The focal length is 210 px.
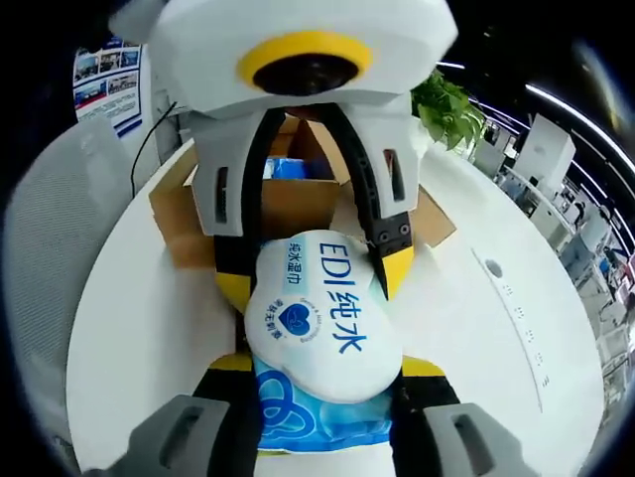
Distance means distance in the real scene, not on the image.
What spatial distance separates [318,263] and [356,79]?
9.1 centimetres

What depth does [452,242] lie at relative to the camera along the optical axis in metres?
0.282

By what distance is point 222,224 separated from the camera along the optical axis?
0.091 meters

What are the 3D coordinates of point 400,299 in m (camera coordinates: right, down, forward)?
(0.073, 0.041, 0.197)

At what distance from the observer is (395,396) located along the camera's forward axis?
2.83 inches

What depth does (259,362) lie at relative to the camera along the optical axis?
0.261ft

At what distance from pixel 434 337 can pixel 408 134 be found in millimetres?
176

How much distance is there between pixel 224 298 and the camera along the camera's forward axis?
167mm

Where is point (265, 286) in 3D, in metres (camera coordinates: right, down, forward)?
(-0.030, 0.014, 0.100)

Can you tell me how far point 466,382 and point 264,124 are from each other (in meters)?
0.249

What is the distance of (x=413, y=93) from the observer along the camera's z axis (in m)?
0.382

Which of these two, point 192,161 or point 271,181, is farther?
point 192,161

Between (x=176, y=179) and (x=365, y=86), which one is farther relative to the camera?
(x=176, y=179)

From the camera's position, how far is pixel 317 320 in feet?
0.292

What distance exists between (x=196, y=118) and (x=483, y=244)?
415 millimetres

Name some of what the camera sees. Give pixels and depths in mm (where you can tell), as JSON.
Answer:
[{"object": "round white table", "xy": [139, 338]}, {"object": "brown cardboard shoe box", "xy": [179, 214], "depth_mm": 134}, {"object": "green plant", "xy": [446, 109], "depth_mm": 376}, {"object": "pack", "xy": [317, 328], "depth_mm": 86}]

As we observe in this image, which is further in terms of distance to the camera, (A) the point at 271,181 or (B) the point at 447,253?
(B) the point at 447,253

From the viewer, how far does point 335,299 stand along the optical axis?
0.099m
